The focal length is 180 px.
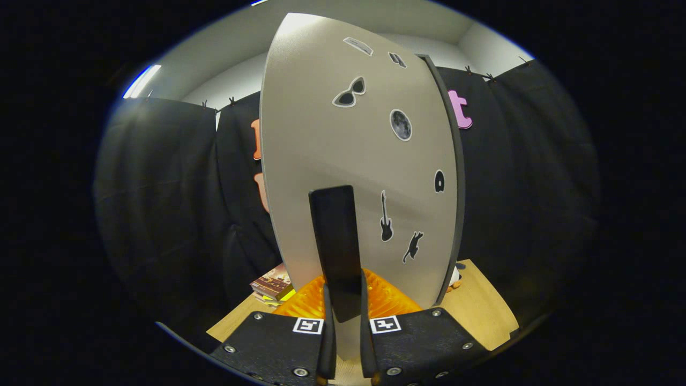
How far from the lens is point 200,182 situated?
66.7 cm

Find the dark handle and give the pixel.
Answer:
[338, 246]

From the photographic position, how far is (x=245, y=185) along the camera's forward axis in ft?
2.575

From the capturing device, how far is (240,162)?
767mm

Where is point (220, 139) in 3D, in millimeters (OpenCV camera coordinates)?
(-700, -386, 728)

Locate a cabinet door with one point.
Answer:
(343, 139)

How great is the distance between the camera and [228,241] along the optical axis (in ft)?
2.551

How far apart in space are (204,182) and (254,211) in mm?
343

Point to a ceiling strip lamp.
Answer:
(142, 82)

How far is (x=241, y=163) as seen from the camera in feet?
2.519

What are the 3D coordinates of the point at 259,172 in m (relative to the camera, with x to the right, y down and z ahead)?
(-0.430, -0.155, 0.773)

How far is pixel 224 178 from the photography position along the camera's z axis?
77.4cm

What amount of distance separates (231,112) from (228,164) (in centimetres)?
34.8

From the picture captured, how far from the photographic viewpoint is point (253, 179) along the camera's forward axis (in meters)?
0.779

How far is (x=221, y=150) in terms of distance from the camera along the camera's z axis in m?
0.743
